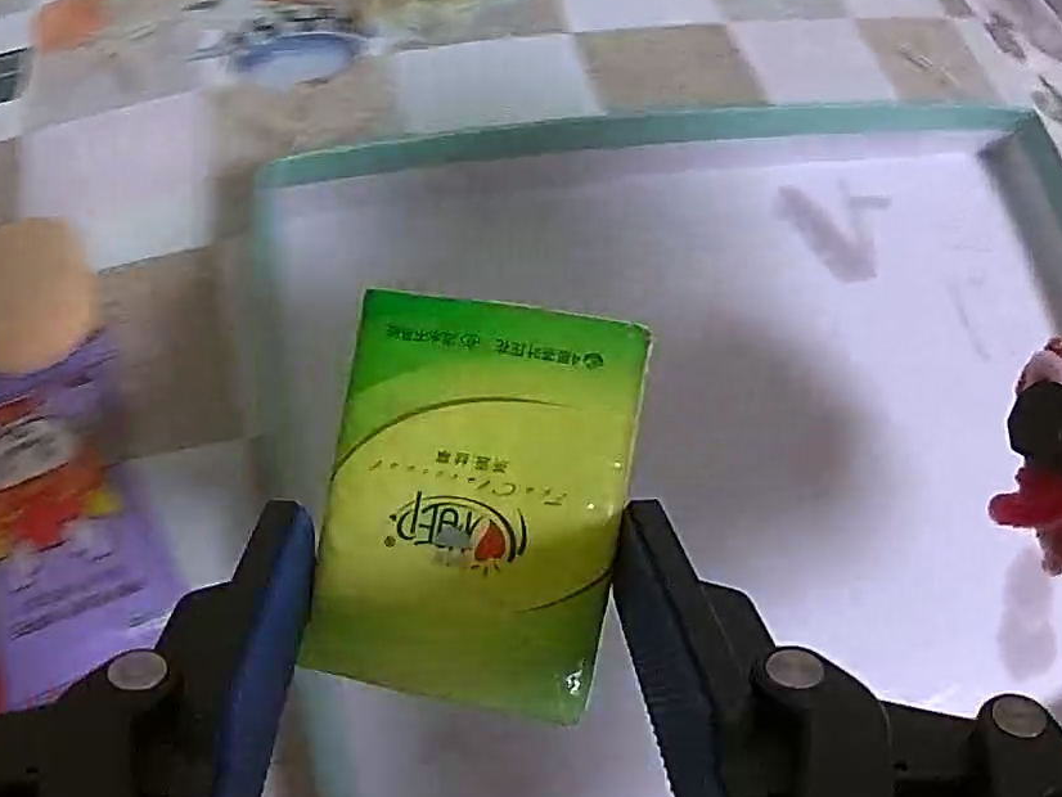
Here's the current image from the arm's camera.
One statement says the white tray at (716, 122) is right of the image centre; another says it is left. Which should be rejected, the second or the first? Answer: The second.
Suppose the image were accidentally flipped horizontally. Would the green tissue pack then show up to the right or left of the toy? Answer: Right.
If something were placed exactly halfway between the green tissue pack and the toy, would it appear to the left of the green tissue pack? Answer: No.
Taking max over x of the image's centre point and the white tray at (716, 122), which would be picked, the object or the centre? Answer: The object.
